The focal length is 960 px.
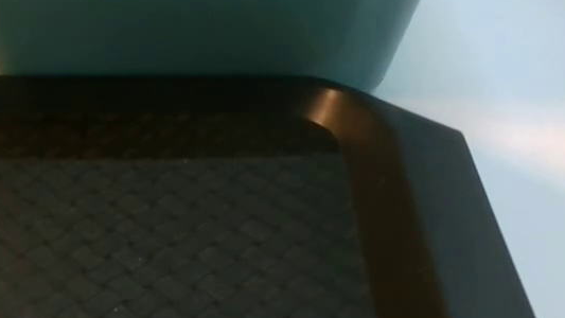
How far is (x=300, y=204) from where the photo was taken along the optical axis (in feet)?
1.108

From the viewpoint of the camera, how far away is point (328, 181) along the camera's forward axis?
348mm

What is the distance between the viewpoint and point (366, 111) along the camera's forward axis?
35.3cm

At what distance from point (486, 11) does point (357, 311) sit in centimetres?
21.9

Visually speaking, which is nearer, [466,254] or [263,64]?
[466,254]

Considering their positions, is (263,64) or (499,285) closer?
(499,285)

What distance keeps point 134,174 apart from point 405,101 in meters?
0.125

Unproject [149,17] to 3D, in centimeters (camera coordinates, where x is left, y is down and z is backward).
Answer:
(5.1, -5.4, -36.8)

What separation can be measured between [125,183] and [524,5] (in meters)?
0.232

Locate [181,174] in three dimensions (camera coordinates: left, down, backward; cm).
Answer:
(3.6, 0.6, -34.6)

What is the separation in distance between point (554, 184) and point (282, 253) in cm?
11.4

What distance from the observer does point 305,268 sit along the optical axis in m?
0.312

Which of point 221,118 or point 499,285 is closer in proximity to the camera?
point 499,285

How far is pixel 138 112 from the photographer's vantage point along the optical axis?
37.3 centimetres

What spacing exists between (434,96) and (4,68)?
0.584 ft

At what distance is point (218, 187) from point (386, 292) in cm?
7.6

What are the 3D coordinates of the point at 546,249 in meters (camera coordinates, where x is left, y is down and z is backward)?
(-0.090, 0.031, -0.339)

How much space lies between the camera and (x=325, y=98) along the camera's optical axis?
0.370 m

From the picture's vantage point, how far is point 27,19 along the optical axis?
1.192ft

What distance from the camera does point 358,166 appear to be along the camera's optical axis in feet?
1.151

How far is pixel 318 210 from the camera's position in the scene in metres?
0.336
